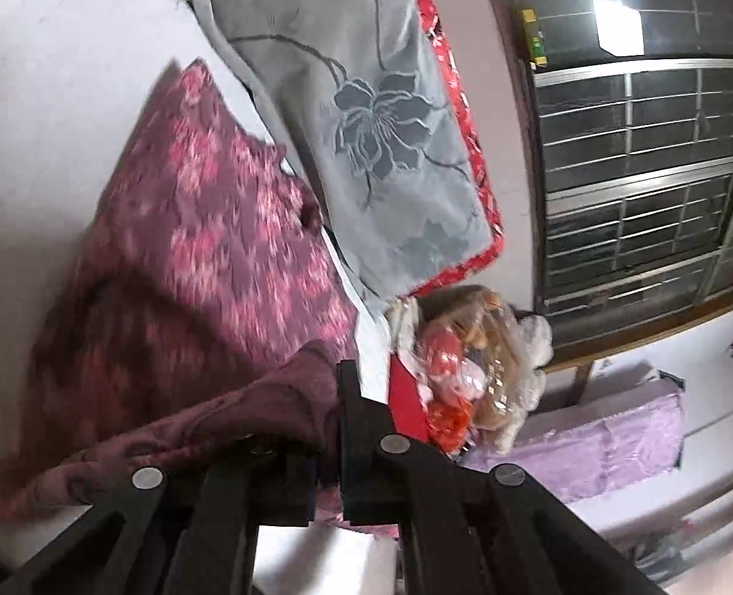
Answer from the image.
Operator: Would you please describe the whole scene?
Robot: A black gripper is holding part of a dark pinkish-purple patterned cloth that lies on a pale surface. Beyond it are a grey item with a red edge, some soft toys with clear plastic around them, and something covered in light purple. A dark window with metal bars is on the right side of the view, and the whole picture appears tilted.
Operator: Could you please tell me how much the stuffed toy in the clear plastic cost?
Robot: Sorry, the photo can't show its price.
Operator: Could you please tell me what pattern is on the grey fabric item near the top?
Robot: It has a darker grey flower design with curving stems.
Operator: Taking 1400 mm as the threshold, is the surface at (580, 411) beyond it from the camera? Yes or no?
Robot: yes
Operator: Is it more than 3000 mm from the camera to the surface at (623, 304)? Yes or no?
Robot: no
